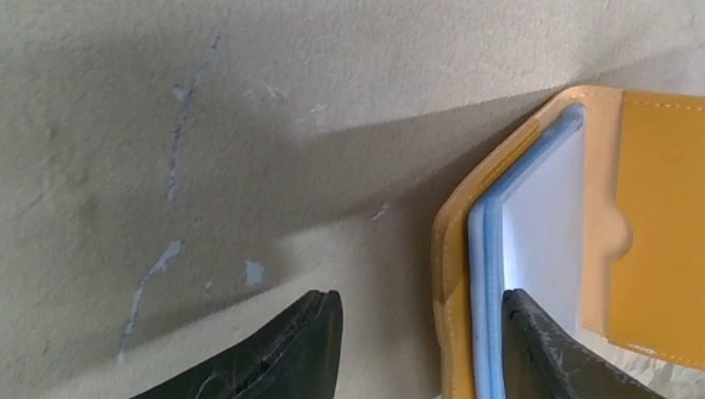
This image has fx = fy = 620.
Prompt: The spot at pixel x=338, y=157 or the spot at pixel x=50, y=269, which one's closer?
Response: In the depth comparison of the spot at pixel x=50, y=269 and the spot at pixel x=338, y=157, the closer one is the spot at pixel x=50, y=269.

Prompt: Find the distance between the spot at pixel x=557, y=55 and the camera. In millimeters, please.
Response: In this image, the depth of the spot at pixel x=557, y=55 is roughly 180 millimetres.

Prompt: I wonder if the spot at pixel x=679, y=13 is further away from the camera than the spot at pixel x=496, y=282. Return a boolean.
Response: True

Prompt: Compute the depth of the spot at pixel x=595, y=46 in camera coordinates. In millimeters, please.
Response: Seen from the camera, the spot at pixel x=595, y=46 lies at a depth of 187 millimetres.

Prompt: Give the depth of the spot at pixel x=435, y=102 relative to the camera. In millimeters, please.
Response: The spot at pixel x=435, y=102 appears at a camera distance of 163 millimetres.

Prompt: Roughly how far is the spot at pixel x=435, y=102 from the spot at pixel x=496, y=282 in the actual scene in millimeters?
Response: Straight-line distance, the spot at pixel x=435, y=102 to the spot at pixel x=496, y=282: 50 millimetres.

Prompt: How far apart are the spot at pixel x=50, y=269 and the spot at pixel x=557, y=55 in real space, point to point in millimeters?
Response: The Euclidean distance from the spot at pixel x=50, y=269 to the spot at pixel x=557, y=55 measures 142 millimetres.

